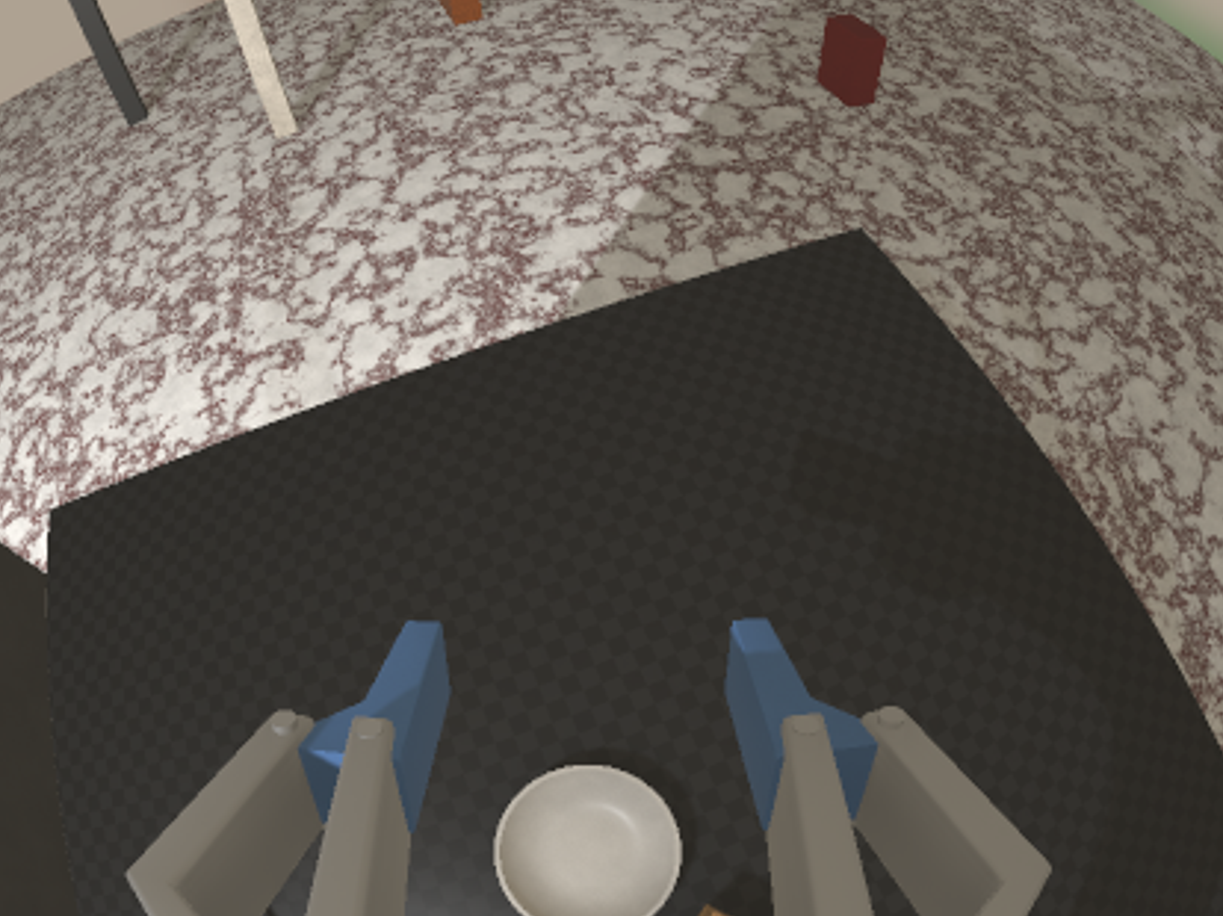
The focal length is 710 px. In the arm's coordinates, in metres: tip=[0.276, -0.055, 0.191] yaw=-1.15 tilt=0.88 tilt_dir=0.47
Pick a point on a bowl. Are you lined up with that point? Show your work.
Bowl: at (586, 852)
Going straight down, the gripper lands at: (616, 774)
Offset right in the image ≈ -0.020 m
Offset up in the image ≈ -0.046 m
Image right, in the arm's axes = (cos(yaw), sin(yaw)) = (cos(-1.15), sin(-1.15)) = (0.408, -0.913)
Image up, in the arm's axes = (-sin(yaw), cos(yaw)) = (0.913, 0.408)
Move = offset right * image right + offset up * image up = -0.020 * (0.408, -0.913) + (-0.046) * (0.913, 0.408) = (-0.050, -0.001) m
Goal = tip + move = (0.276, -0.055) + (-0.050, -0.001) = (0.226, -0.056) m
Length of the move = sqrt((-0.050)^2 + (-0.001)^2) = 0.050 m
Lined up (within 0.02 m)? 0.050 >= 0.02, so no
